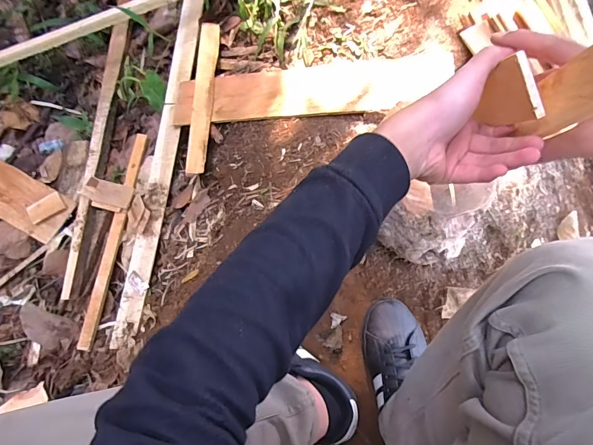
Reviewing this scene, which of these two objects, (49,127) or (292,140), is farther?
(49,127)

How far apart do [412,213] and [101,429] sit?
1.322 ft

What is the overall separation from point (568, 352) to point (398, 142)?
16.8 cm

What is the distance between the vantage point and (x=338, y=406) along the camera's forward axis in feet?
1.610

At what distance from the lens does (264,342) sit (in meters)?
0.223

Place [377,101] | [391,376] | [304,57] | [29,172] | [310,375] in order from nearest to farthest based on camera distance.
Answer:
[310,375] < [391,376] < [377,101] < [304,57] < [29,172]

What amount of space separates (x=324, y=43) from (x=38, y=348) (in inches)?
31.51

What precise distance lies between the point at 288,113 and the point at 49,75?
0.632 meters

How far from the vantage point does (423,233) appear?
499mm

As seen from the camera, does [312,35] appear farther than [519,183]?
Yes

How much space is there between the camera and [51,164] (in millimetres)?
852

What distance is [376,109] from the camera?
26.26 inches

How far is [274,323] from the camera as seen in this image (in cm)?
22.6

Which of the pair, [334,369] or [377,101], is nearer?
[334,369]

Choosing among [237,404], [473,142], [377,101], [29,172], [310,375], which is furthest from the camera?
[29,172]

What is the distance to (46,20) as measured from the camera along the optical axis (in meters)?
0.966

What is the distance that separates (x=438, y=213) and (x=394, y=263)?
158 mm

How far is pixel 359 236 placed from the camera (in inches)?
10.51

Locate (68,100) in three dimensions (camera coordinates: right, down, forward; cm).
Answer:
(-54.8, -29.4, 91.7)

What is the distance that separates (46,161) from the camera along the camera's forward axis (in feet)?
2.804

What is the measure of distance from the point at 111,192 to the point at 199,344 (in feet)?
2.209

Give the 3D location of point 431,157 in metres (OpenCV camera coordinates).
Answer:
(0.109, -0.053, 0.308)

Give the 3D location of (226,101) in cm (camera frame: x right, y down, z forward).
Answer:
(-14.1, -24.5, 77.0)
